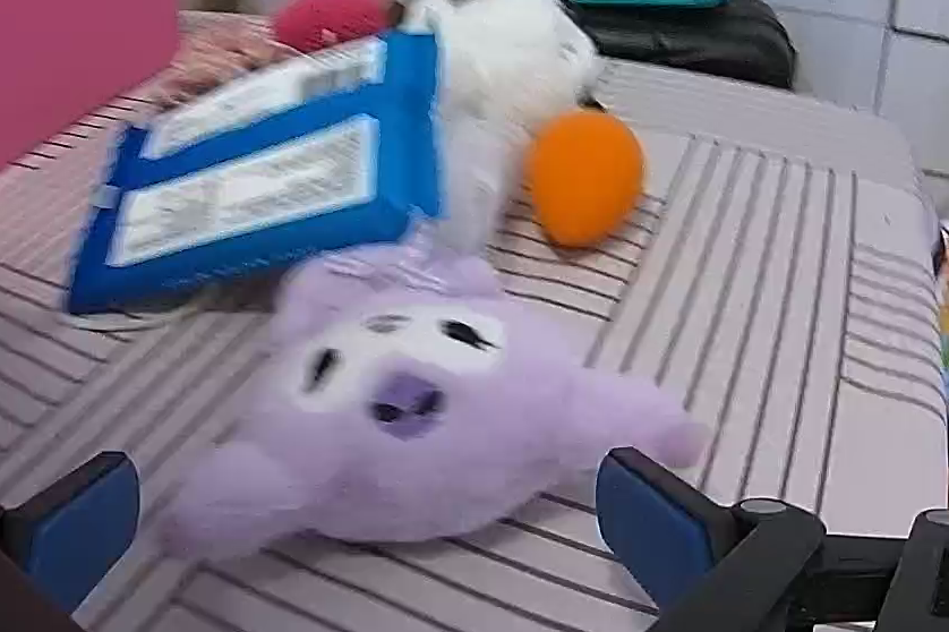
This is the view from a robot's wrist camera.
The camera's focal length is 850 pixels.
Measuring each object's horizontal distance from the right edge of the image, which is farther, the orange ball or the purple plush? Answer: the purple plush
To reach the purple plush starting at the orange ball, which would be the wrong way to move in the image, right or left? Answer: right
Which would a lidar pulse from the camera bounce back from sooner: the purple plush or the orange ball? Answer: the purple plush
